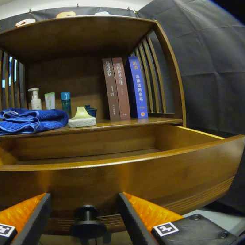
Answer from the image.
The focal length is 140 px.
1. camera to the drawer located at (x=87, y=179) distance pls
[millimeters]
Roughly 121 mm from the viewpoint.
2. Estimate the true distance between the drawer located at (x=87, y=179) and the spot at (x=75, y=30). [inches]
roughly 19.9 in
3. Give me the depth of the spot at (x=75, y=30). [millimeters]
Roughly 377 mm from the viewpoint.
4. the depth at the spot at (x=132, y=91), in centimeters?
It's 52.9 cm away.
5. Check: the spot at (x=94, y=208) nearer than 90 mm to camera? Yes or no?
no
